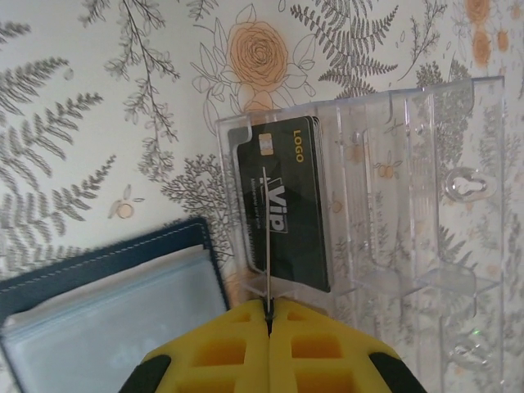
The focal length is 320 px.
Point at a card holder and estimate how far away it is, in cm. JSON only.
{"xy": [80, 341], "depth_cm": 14.7}
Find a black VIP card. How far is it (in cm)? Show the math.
Location: (282, 146)
Edge pixels: (276, 122), (287, 279)
Size in pixels = sqrt((287 - 276)^2 + (279 - 122)^2) = 157 px
Actual size: about 8.5 cm
Distance from the camera = focal length * actual size / size in pixels = 320 * 8.5 / 157 = 17.3 cm
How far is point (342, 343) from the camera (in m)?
0.07
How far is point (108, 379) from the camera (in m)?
0.15
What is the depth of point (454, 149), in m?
0.29
